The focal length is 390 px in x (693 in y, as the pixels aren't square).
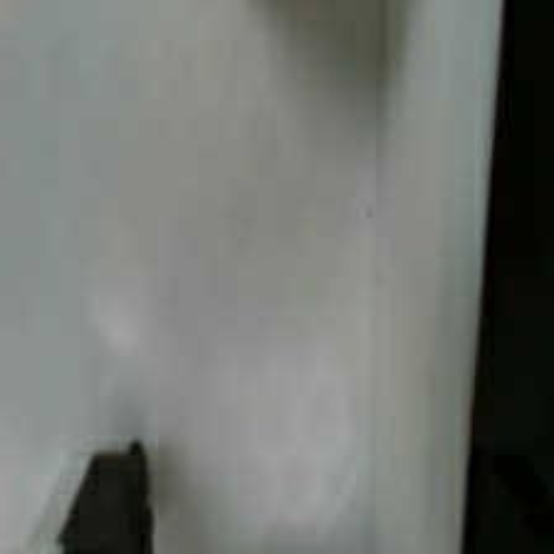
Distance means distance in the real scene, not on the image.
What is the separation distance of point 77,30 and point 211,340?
0.041 m

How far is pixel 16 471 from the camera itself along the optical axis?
0.084 metres

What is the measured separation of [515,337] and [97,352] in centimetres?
9.4

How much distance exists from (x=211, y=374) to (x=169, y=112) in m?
0.032

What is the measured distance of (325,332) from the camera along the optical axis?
0.084 metres

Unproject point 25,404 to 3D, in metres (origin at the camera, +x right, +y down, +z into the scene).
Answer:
(-0.054, 0.016, 0.082)

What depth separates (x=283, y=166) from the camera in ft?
0.254

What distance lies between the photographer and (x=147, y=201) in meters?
0.077

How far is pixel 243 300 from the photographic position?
0.269ft

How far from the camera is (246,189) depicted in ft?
0.255

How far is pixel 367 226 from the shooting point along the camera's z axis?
80 mm

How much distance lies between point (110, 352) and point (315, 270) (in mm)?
44

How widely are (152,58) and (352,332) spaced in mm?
51

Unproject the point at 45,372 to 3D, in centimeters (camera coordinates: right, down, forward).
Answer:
(-4.9, 1.2, 8.2)

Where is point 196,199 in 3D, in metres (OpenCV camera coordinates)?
(-0.017, -0.008, 0.077)

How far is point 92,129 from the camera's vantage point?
0.242 ft

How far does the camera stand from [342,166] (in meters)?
0.078

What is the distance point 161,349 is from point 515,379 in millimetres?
82
